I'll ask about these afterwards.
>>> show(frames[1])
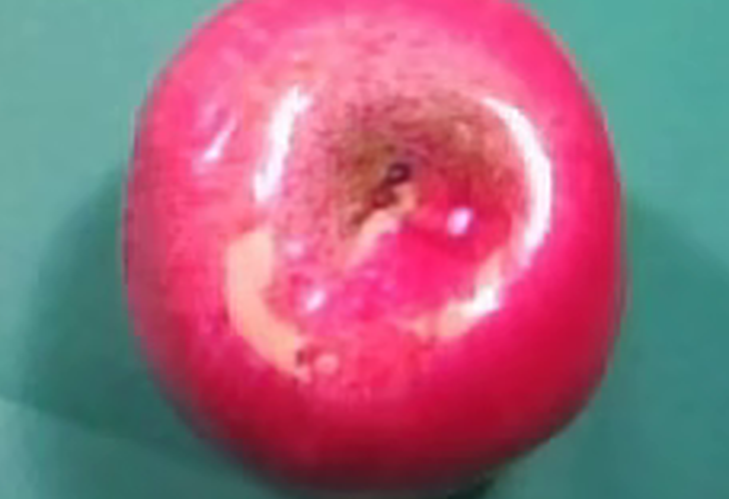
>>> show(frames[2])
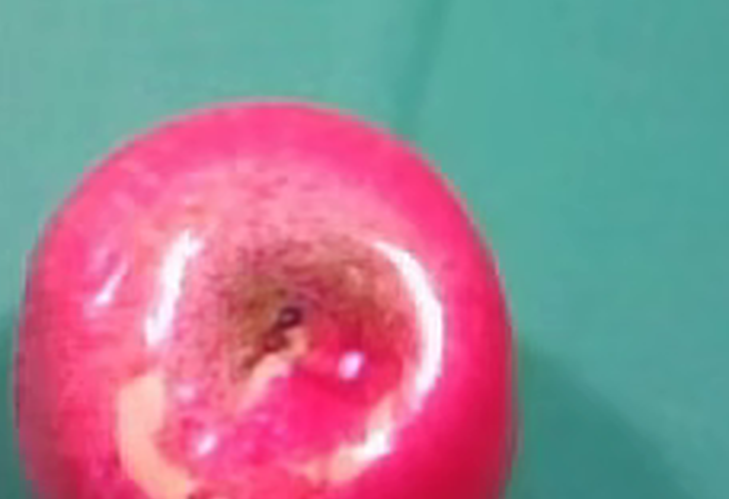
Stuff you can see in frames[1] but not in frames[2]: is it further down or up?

down

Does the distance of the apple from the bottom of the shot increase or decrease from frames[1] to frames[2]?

decrease

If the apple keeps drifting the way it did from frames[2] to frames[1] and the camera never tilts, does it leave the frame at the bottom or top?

top

